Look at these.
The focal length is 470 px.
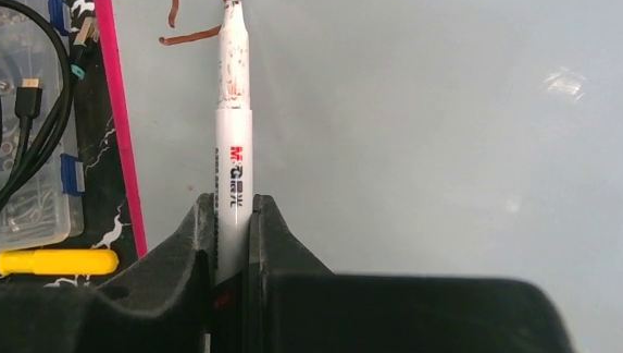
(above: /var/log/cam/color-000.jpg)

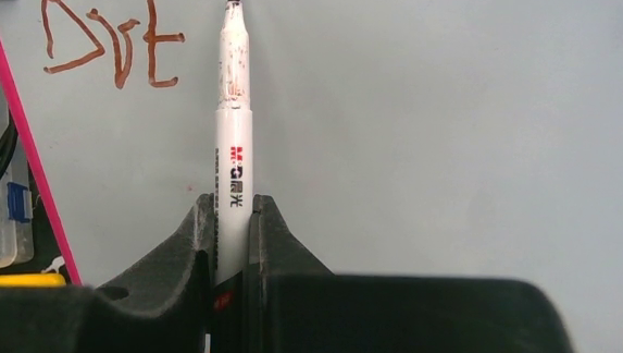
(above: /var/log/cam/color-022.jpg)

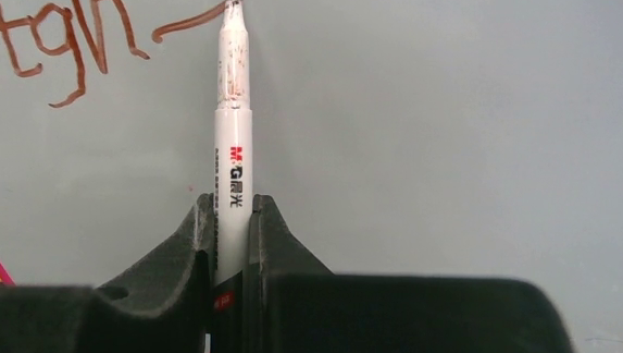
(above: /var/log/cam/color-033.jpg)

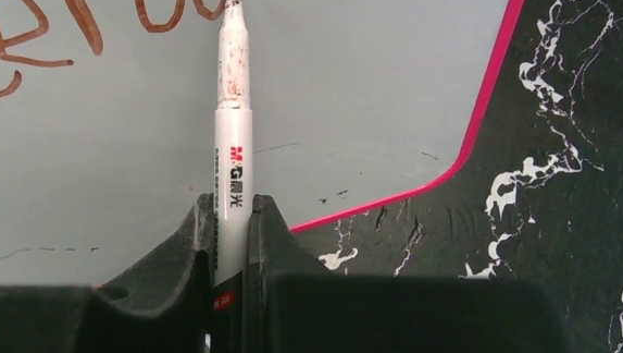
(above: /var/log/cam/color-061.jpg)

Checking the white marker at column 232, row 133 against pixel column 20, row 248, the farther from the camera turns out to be pixel column 20, row 248.
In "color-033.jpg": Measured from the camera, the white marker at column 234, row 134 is 11.9 cm away.
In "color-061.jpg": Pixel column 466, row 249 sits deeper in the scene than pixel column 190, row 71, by 12.9 cm.
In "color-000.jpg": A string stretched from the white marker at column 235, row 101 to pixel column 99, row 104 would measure 25.7 cm.
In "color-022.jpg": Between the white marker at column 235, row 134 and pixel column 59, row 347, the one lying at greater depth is the white marker at column 235, row 134.
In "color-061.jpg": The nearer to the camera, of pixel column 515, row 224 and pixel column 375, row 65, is pixel column 375, row 65.
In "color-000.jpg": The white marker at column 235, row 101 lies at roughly 11.7 cm from the camera.
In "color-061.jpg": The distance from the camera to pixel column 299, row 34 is 15.9 cm.
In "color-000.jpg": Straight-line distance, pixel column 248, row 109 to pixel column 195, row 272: 5.0 cm.
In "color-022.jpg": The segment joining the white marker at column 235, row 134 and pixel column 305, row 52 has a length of 4.1 cm.
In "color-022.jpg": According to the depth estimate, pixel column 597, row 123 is 15.9 cm from the camera.
